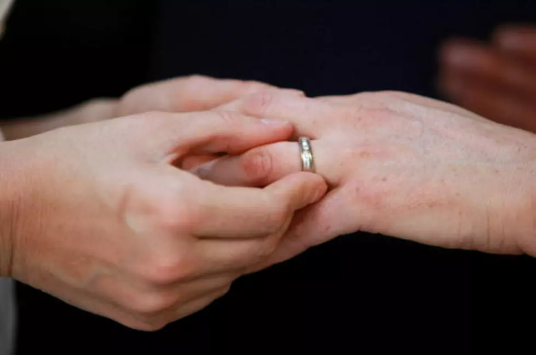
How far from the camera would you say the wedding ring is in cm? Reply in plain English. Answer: 44.1 cm or so.
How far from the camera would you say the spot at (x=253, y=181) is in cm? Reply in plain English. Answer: 43.9 cm or so.
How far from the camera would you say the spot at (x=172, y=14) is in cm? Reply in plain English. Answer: 66.0 cm or so.
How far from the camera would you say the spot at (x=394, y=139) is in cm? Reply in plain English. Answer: 44.6 cm or so.
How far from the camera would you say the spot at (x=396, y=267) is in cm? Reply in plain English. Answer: 53.0 cm or so.
